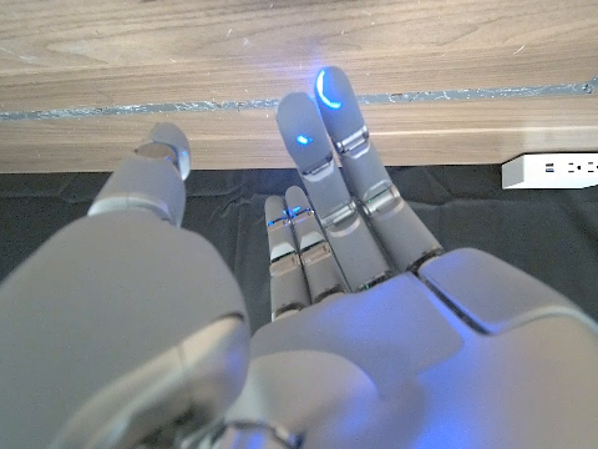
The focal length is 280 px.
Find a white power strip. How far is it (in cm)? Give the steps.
Pixel: (552, 170)
Opposite edges: (557, 153), (557, 187)
Size in pixels = 187 - 153 = 34 px
Real size ≈ 5.5 cm
Distance = focal length · real size / size in pixels = 280 · 5.5 / 34 = 45.3 cm
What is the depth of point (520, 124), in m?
0.351
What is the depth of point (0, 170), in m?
0.587
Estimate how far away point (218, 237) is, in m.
0.565
